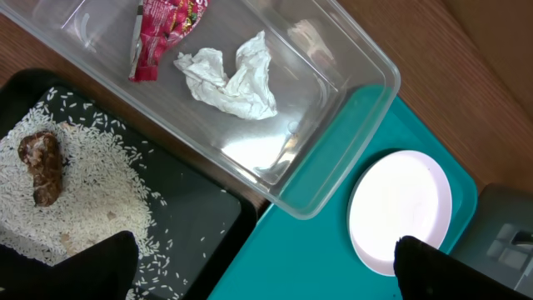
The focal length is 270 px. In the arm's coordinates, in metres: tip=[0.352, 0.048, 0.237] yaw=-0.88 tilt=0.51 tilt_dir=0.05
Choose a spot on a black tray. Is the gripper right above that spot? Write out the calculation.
Black tray: at (204, 212)
Spot straight below the gripper: (203, 167)
Offset right in the image: about 0.000 m
Offset up in the image: about -0.055 m
Image right, in the arm's axes = (cos(yaw), sin(yaw)) = (cos(-0.88), sin(-0.88)) = (0.637, -0.771)
Image up, in the arm's axes = (-sin(yaw), cos(yaw)) = (0.771, 0.637)
Move = offset right * image right + offset up * image up = 0.000 * (0.637, -0.771) + (-0.055) * (0.771, 0.637) = (-0.042, -0.035) m
New position = tip + move = (0.352, 0.048) + (-0.042, -0.035) = (0.310, 0.013) m
Length of the move = sqrt((-0.042)^2 + (-0.035)^2) = 0.055 m
Lined up (within 0.02 m)? 0.055 >= 0.02, so no
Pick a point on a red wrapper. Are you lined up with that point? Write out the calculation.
Red wrapper: at (171, 16)
Spot straight below the gripper: (203, 167)
Offset right in the image: about -0.034 m
Offset up in the image: about 0.161 m
Image right, in the arm's axes = (cos(yaw), sin(yaw)) = (cos(-0.88), sin(-0.88)) = (0.637, -0.771)
Image up, in the arm's axes = (-sin(yaw), cos(yaw)) = (0.771, 0.637)
Move = offset right * image right + offset up * image up = -0.034 * (0.637, -0.771) + 0.161 * (0.771, 0.637) = (0.102, 0.129) m
New position = tip + move = (0.352, 0.048) + (0.102, 0.129) = (0.454, 0.177) m
Length of the move = sqrt(0.102^2 + 0.129^2) = 0.164 m
Lined up (within 0.02 m)? 0.164 >= 0.02, so no
